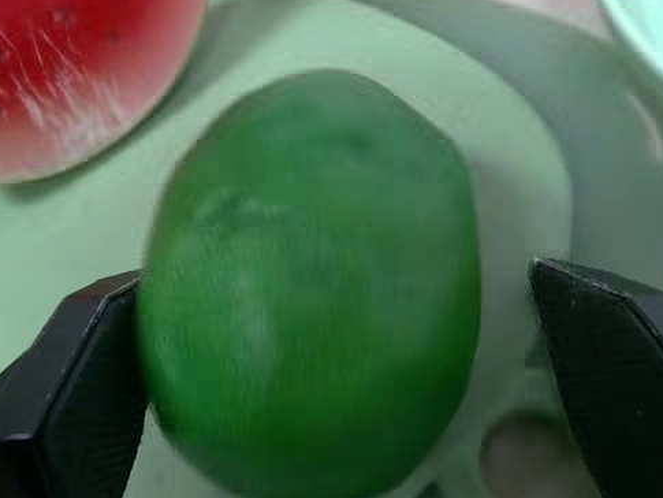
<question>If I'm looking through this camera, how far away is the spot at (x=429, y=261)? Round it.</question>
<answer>8 centimetres</answer>
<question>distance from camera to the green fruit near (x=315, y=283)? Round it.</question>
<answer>7 centimetres</answer>
